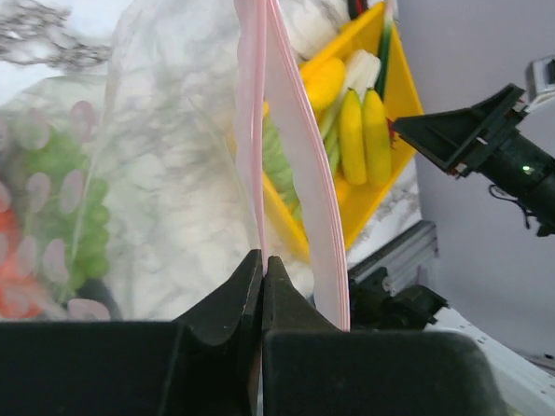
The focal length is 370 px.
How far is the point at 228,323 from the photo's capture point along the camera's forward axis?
0.255 ft

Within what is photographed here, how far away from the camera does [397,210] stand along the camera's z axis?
2.429 ft

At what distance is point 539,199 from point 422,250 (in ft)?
1.485

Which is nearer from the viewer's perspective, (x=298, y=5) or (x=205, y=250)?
(x=205, y=250)

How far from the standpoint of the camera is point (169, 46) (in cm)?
40.8

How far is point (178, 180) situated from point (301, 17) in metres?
0.311

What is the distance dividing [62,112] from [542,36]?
69.5cm

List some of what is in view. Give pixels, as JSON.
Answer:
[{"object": "zipper strip", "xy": [256, 158]}]

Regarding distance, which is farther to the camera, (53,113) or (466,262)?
(466,262)

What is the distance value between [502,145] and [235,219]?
12.42 inches

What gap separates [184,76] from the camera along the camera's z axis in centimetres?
42.2

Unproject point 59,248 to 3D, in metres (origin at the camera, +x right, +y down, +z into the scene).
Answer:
(-0.206, 0.038, 0.342)

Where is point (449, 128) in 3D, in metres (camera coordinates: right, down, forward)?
(0.184, -0.085, 0.391)

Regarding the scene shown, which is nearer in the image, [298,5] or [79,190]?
[79,190]

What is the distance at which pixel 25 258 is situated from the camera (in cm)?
32.4

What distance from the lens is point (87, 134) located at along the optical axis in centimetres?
35.8

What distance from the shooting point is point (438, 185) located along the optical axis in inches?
31.24

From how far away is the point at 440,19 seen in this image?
0.682m
